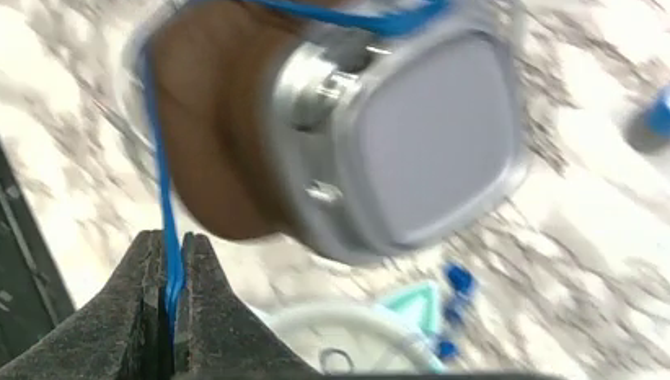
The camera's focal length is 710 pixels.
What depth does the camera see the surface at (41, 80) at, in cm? 60.7 cm.
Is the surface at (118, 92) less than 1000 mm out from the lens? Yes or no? Yes.
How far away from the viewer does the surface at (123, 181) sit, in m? 0.578 m.
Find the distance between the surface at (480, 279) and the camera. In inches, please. 21.6 in.
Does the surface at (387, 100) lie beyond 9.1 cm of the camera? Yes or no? Yes.
